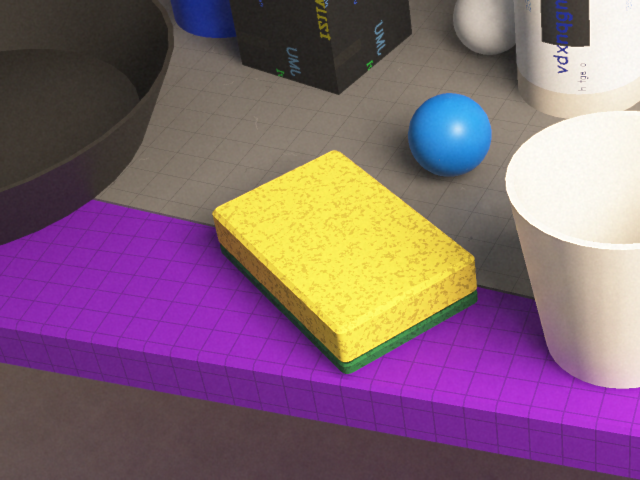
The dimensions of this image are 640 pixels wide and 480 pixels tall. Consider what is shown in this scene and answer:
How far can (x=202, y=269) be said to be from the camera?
60.8 centimetres

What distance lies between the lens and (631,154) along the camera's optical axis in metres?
0.521

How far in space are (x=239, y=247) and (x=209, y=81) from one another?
0.578ft

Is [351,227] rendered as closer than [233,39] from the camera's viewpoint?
Yes

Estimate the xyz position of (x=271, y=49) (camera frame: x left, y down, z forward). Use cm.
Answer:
(2.6, -10.4, 71.5)

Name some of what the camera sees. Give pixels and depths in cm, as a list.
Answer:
- sponge (345, 259): 55.7 cm

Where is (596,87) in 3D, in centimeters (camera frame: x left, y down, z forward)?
(-13.6, -7.5, 64.4)

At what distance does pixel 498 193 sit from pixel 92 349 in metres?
0.202

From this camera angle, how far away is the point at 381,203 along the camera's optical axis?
583 mm

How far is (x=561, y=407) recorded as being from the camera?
512mm

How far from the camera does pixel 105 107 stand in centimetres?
71.8

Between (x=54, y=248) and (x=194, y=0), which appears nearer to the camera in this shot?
(x=54, y=248)

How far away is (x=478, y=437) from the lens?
1.742 feet

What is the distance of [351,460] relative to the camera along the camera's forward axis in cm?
129.5

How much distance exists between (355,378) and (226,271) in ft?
0.317

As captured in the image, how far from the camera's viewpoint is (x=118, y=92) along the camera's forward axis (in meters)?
0.729

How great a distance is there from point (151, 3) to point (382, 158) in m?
0.166

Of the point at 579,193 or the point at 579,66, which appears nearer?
the point at 579,193
